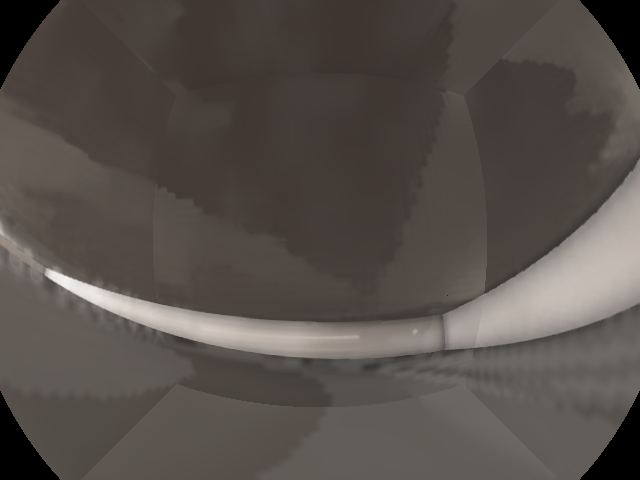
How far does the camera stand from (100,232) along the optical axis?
14.2cm

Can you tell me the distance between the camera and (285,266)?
187 millimetres

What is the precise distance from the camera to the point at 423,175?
8.6cm

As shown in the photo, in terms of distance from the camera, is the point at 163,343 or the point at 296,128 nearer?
the point at 296,128

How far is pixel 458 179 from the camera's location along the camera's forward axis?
0.084m

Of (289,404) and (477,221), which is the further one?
(477,221)

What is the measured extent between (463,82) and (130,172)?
0.512 feet

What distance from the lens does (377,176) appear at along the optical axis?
0.089 metres

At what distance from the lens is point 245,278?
8.87 inches

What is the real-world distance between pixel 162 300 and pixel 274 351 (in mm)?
379

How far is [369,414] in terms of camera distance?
0.068 meters

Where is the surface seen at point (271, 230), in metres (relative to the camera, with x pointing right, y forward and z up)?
(-0.031, 0.133, 0.006)

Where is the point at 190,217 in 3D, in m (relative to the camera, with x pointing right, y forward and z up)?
(-0.084, 0.120, 0.015)

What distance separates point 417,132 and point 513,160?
0.184ft

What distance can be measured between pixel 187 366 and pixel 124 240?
14.2 cm

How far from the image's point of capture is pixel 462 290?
26.9 cm

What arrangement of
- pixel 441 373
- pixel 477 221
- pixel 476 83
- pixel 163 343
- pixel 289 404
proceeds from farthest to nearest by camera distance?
pixel 163 343, pixel 441 373, pixel 477 221, pixel 289 404, pixel 476 83

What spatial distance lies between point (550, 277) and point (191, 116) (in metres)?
0.355

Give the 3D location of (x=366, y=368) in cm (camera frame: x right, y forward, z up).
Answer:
(6.4, 25.0, -17.6)

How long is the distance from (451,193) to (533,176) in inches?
2.18

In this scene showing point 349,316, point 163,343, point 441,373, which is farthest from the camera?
point 349,316

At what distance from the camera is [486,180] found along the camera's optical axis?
8.2 cm

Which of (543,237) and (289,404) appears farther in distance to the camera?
(543,237)
